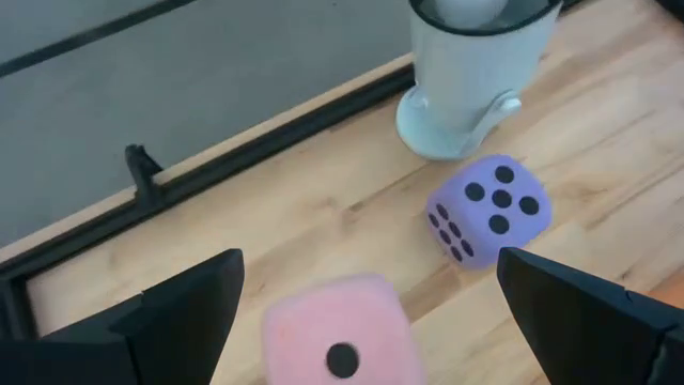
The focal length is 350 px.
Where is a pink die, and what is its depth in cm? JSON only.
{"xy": [338, 341], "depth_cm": 17.5}
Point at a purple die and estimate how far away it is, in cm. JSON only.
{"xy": [487, 212], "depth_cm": 28.5}
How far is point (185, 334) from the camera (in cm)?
7.3
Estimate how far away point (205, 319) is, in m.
0.081
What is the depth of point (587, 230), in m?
0.364
